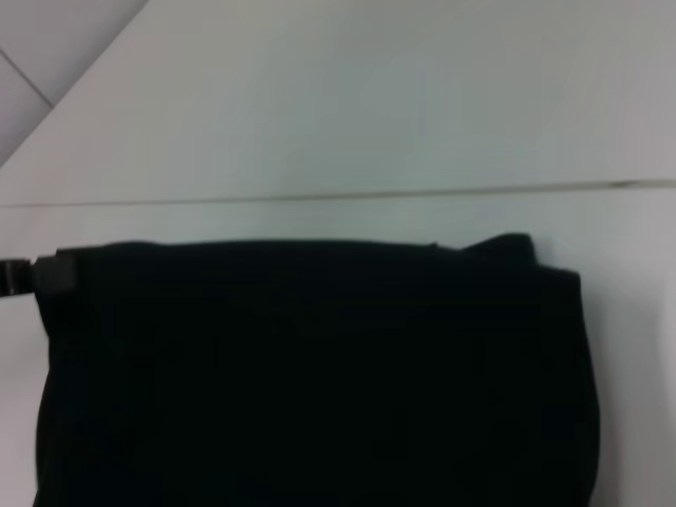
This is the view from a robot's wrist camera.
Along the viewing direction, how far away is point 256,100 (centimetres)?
Maybe 57.9 centimetres.
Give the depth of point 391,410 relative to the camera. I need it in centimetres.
The depth is 25.5 centimetres.
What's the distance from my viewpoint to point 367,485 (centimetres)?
Approximately 24.9 centimetres.
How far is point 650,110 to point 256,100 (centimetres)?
My estimate is 33.9 centimetres.
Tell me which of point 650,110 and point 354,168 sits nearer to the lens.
Point 650,110 sits closer.
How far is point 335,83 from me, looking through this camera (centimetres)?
It's roughly 53.4 centimetres from the lens.
